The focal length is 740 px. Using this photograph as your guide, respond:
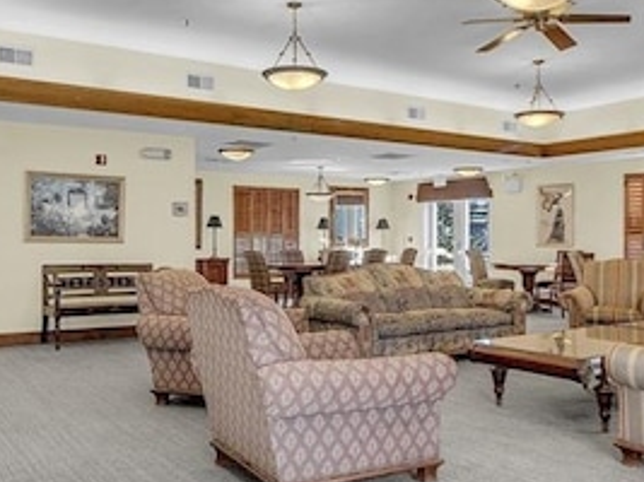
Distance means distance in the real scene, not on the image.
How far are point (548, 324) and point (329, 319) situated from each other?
5.03m

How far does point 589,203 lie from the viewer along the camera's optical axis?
12.6m

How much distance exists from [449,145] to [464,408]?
5509 millimetres

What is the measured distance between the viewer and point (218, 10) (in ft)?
20.8

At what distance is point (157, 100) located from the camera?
773 centimetres

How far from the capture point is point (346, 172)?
15.4m

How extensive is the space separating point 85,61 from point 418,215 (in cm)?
1094

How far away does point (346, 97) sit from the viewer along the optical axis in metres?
9.24

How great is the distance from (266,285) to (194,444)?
684cm

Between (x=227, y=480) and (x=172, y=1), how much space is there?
395 cm

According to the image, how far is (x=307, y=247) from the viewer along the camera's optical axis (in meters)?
17.3

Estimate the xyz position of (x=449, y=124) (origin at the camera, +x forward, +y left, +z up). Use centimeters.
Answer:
(1036, -180, 165)

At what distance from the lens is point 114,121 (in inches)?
327

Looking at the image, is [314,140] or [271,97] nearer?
[271,97]

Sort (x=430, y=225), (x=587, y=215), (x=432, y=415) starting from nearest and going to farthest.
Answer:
(x=432, y=415)
(x=587, y=215)
(x=430, y=225)

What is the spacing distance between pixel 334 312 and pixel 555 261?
726cm

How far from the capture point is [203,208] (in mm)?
15735

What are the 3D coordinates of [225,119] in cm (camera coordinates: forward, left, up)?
(823, 106, 135)

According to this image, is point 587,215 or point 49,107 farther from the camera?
point 587,215

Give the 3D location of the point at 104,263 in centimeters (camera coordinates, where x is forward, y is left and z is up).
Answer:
(916, 264, -27)

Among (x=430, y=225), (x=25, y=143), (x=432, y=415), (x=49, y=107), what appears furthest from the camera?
(x=430, y=225)

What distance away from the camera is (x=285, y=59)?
26.3 ft

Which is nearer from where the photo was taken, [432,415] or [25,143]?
[432,415]
